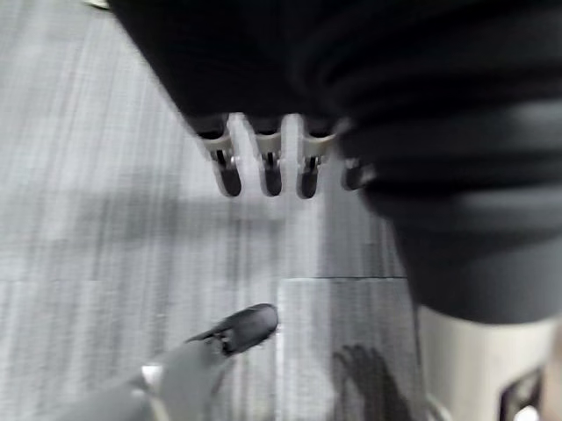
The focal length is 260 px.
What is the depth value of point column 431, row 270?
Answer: 6.7 centimeters.
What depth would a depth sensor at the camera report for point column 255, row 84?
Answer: 7.8 centimeters.
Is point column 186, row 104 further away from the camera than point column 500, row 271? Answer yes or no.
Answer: Yes.
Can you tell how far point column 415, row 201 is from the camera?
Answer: 6.2 centimeters.
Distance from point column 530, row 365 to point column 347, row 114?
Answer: 7.6 centimeters.
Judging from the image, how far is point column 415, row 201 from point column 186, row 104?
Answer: 7.7 centimeters.
